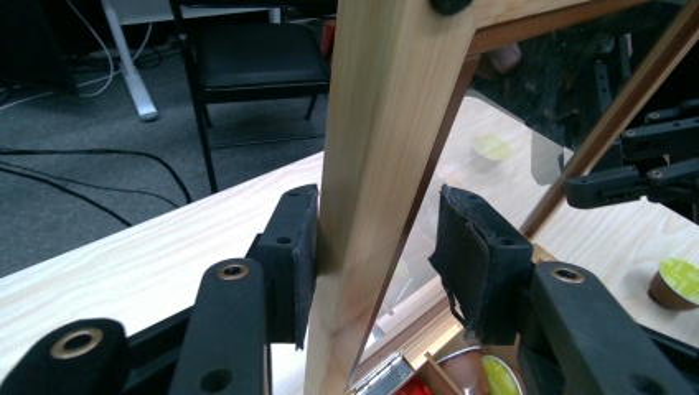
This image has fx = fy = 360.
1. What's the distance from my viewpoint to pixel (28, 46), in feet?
About 4.0 feet.
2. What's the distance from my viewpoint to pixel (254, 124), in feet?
About 5.1 feet.
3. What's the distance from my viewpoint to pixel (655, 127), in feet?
About 0.8 feet.
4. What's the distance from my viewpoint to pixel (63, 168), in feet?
About 4.1 feet.
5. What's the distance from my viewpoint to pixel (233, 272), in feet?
About 0.2 feet.
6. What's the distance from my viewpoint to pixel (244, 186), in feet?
About 1.4 feet.
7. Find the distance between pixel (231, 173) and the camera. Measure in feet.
About 4.3 feet.
